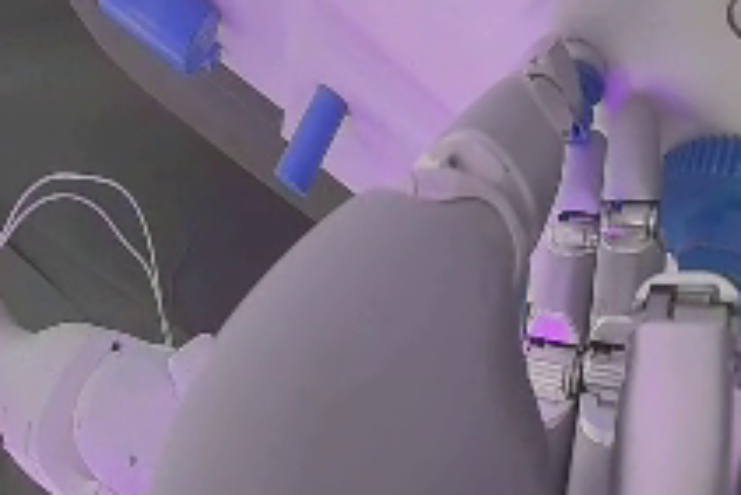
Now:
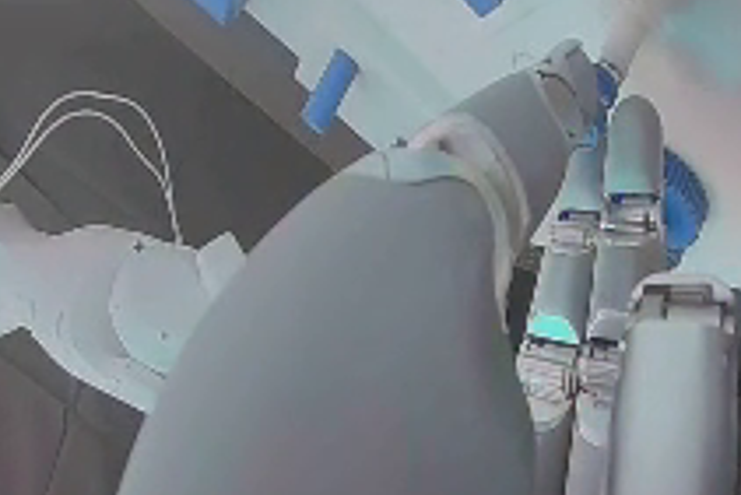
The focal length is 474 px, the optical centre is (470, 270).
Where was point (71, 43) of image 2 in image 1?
[66, 126]
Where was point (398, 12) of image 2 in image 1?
[386, 11]
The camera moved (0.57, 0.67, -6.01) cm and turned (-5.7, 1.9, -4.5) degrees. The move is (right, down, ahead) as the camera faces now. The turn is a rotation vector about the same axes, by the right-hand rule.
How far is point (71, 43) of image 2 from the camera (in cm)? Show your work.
Match in image 1: (66, 126)
Lens distortion: too large to triangulate
Depth ≈ 85.5 cm
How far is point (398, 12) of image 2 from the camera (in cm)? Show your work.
Match in image 1: (386, 11)
Lens distortion: too large to triangulate
Depth ≈ 20.1 cm
